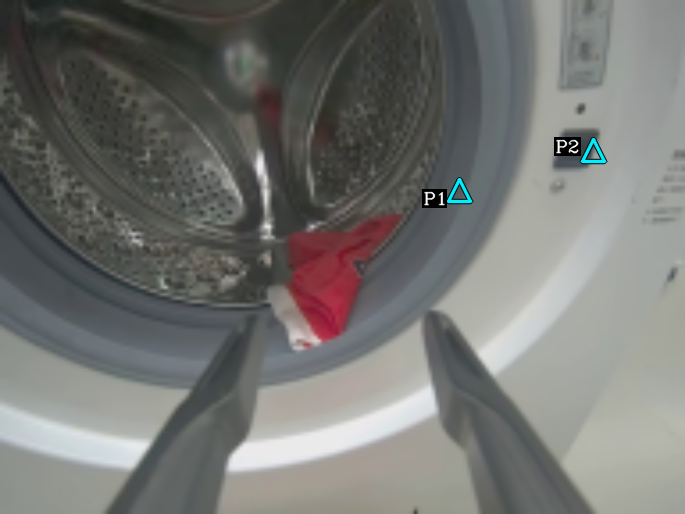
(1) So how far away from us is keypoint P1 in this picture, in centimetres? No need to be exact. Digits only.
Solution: 23
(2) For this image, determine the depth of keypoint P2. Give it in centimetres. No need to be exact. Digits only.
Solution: 22
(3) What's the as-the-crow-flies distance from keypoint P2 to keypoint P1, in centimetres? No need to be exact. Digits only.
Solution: 7
